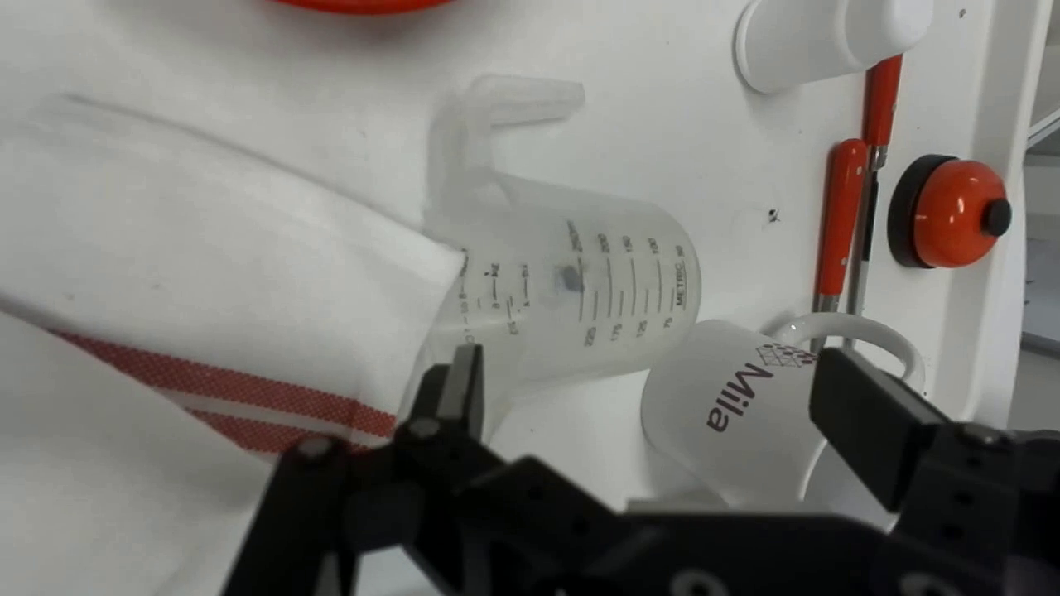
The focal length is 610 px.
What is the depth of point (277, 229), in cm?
20.4
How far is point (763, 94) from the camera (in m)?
0.302
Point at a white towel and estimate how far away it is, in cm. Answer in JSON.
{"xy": [226, 278], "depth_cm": 19.9}
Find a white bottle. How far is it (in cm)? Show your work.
Position in the image: (807, 40)
Edges: (736, 46), (912, 46)
Size in pixels = 912 - 736 = 176 px
Real size ≈ 7.2 cm
Distance from the camera = focal length · real size / size in pixels = 610 · 7.2 / 176 = 25.0 cm
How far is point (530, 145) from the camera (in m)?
0.250
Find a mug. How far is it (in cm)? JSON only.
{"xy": [726, 390], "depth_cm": 27.5}
